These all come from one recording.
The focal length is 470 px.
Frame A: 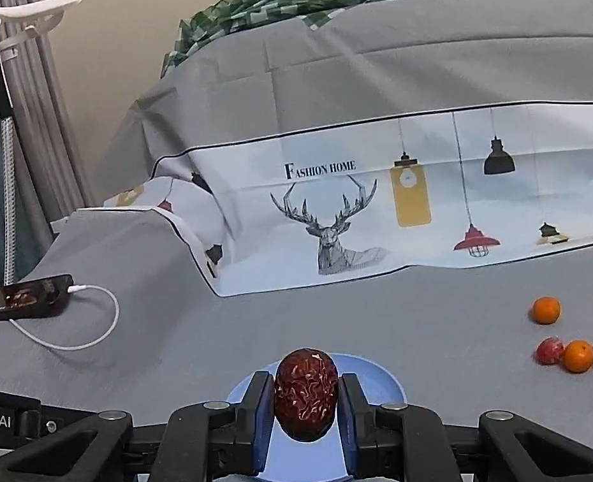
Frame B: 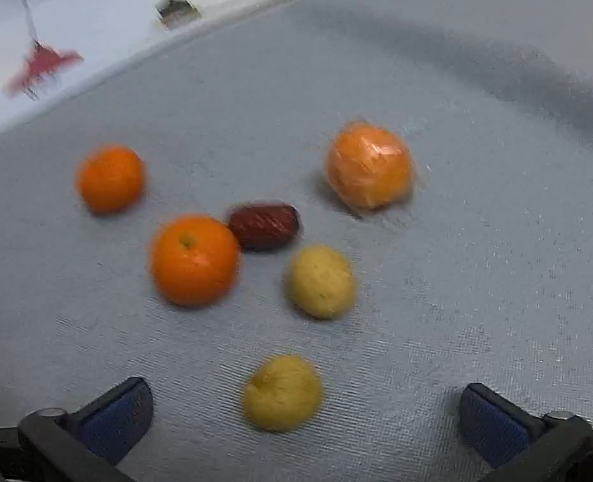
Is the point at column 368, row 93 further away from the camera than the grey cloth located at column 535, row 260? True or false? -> True.
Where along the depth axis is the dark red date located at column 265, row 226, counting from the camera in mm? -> 202
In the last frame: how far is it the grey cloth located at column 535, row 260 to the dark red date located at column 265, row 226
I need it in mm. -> 114
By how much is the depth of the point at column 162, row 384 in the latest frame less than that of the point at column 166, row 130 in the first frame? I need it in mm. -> 747
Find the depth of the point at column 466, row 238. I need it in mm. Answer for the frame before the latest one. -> 794
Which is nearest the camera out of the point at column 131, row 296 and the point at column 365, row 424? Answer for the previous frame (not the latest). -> point at column 365, row 424
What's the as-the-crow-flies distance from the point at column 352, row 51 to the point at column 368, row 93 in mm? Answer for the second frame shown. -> 54
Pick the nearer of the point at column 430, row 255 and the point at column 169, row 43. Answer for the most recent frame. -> point at column 430, row 255
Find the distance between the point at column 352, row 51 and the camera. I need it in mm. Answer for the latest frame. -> 306
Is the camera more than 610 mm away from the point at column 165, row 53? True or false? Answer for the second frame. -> False.
